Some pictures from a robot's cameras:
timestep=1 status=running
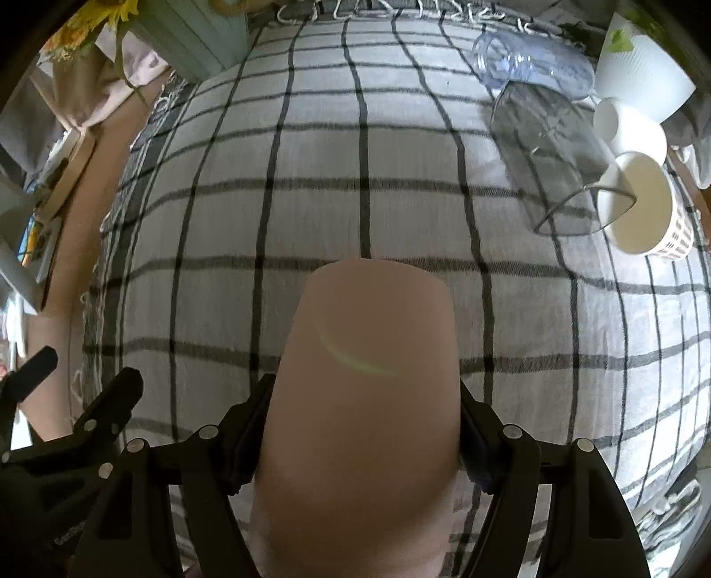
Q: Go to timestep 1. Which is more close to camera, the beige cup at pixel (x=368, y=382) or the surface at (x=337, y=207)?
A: beige cup at pixel (x=368, y=382)
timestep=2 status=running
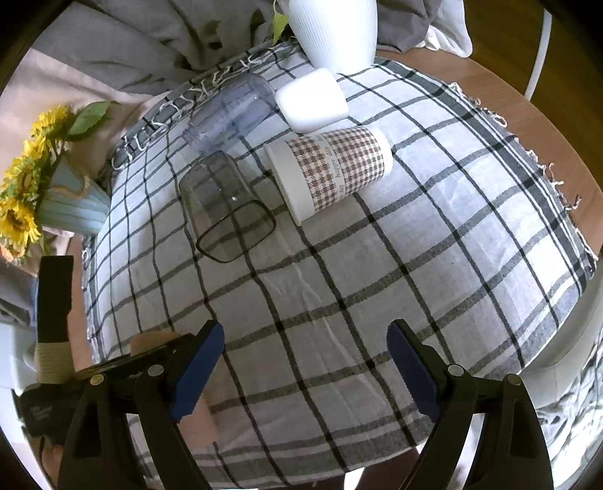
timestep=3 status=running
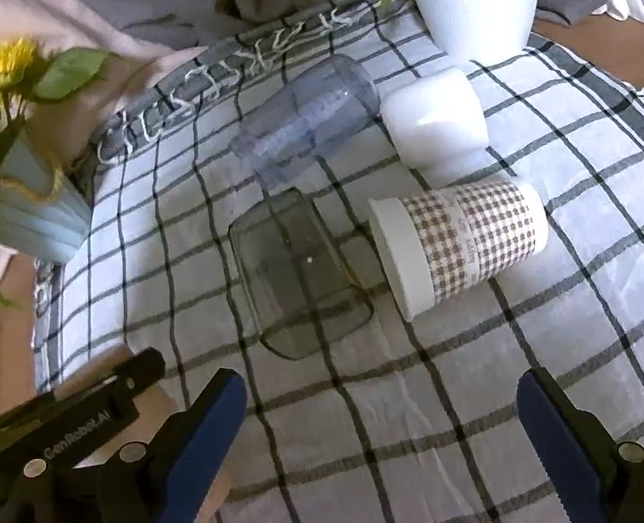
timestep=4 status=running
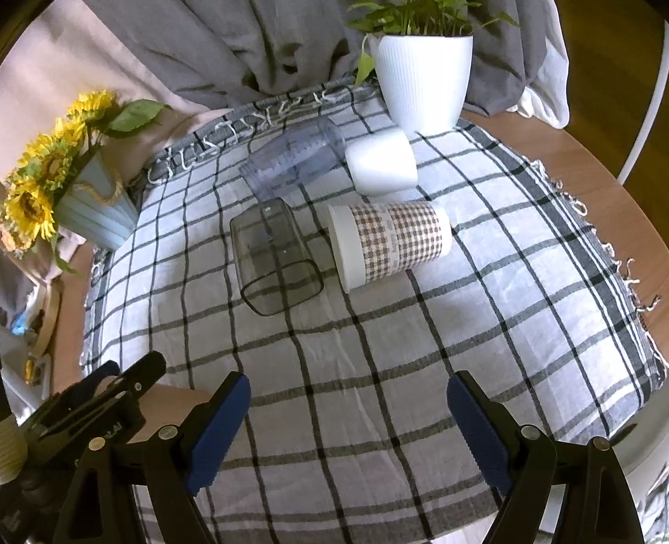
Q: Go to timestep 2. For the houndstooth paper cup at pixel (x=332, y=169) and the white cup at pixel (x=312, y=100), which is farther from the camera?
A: white cup
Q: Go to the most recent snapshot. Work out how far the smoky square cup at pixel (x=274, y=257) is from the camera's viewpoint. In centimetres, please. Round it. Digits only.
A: 22
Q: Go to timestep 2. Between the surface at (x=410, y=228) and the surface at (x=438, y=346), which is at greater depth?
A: surface at (x=410, y=228)
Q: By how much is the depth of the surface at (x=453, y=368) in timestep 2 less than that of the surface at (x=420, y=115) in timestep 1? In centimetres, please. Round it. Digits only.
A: 9
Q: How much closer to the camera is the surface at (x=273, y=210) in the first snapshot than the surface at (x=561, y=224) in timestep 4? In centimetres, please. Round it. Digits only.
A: 8
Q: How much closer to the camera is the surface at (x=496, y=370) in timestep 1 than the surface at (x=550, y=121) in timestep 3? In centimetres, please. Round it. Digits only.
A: 14
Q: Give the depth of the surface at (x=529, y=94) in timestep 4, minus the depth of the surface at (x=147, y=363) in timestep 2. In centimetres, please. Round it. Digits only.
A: 22
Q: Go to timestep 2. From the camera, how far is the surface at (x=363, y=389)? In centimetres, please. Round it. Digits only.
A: 15
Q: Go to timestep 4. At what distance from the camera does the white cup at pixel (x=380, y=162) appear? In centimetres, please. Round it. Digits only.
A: 26
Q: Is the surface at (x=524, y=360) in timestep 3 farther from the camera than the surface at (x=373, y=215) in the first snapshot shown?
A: yep
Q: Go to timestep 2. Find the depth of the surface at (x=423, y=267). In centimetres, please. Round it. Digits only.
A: 17
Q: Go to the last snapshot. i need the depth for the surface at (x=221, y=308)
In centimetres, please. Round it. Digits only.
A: 27
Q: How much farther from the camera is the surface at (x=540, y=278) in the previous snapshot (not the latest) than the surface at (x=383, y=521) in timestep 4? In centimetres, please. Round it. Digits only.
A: 7
